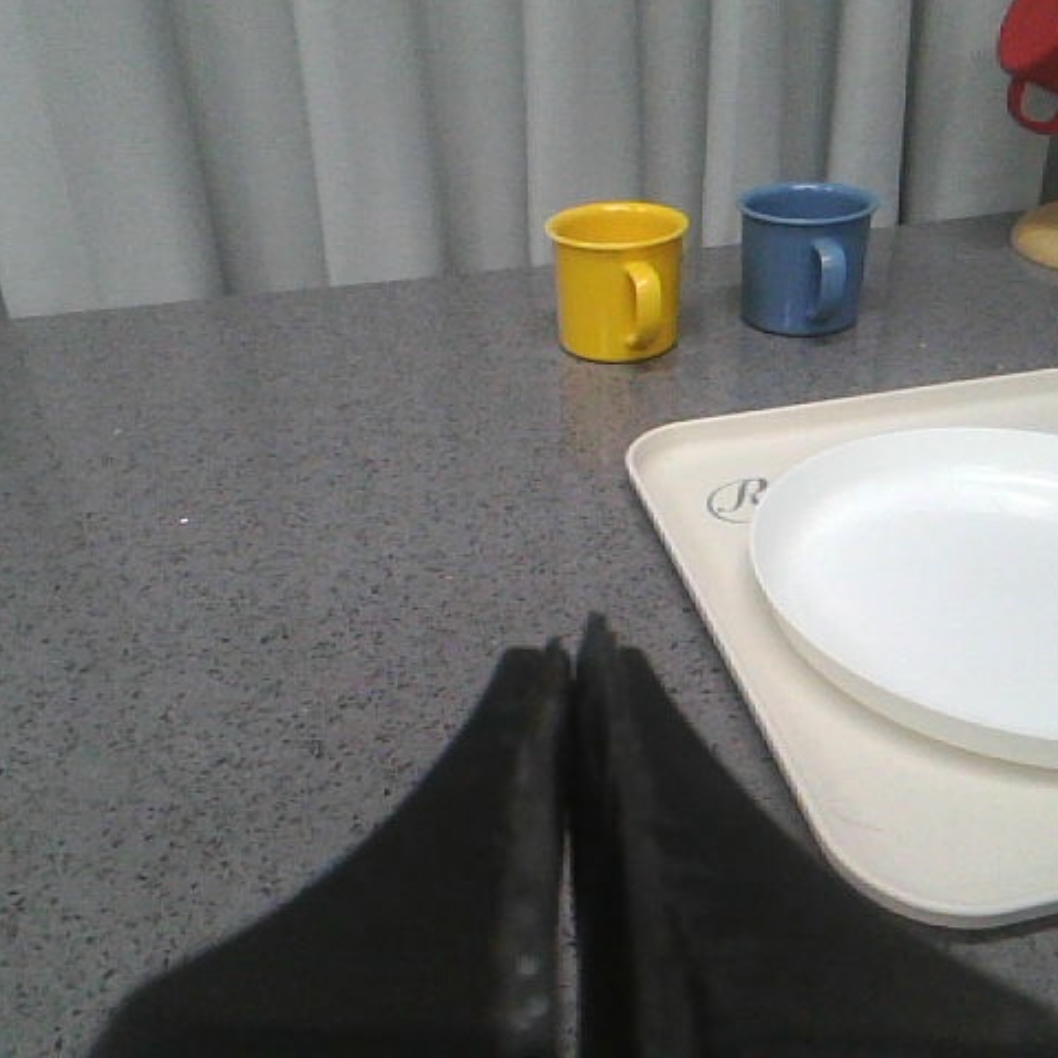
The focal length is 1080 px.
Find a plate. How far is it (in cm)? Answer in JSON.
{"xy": [1041, 599], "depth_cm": 38.4}
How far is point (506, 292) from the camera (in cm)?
69.7
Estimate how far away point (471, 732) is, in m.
0.097
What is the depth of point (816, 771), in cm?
31.8
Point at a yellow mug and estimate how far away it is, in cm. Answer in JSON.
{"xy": [617, 246], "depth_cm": 55.0}
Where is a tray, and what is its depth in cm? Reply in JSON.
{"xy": [957, 838], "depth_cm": 29.5}
